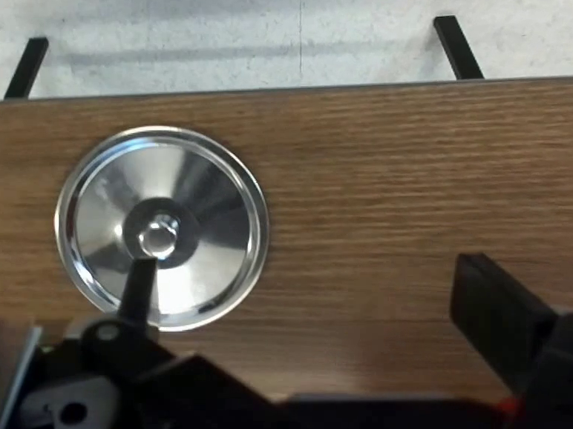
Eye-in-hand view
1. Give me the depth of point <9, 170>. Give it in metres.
0.248
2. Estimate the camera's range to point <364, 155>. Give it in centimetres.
25.3
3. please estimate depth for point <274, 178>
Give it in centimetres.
25.4
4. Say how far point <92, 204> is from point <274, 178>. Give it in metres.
0.088
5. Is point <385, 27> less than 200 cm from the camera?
Yes.
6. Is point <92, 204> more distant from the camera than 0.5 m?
No.
